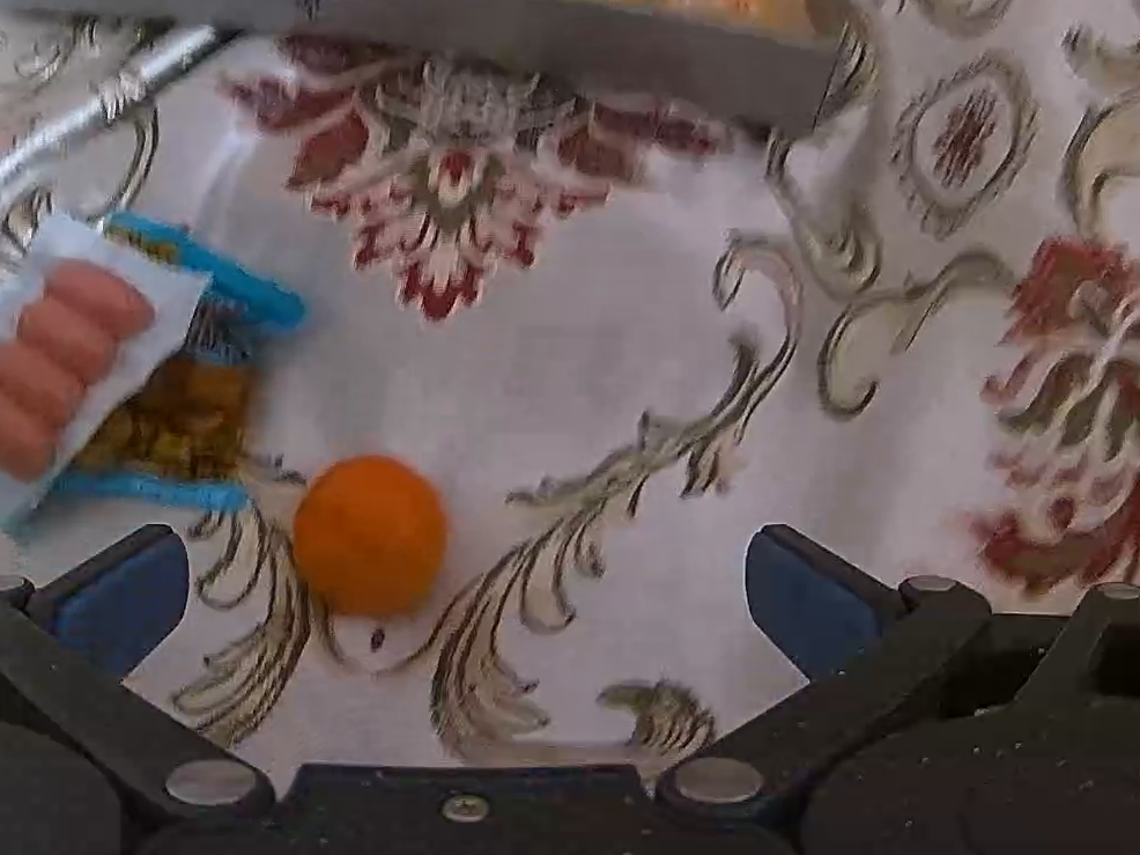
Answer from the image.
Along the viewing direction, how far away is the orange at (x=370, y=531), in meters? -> About 0.187 m.
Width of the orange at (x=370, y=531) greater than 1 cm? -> yes
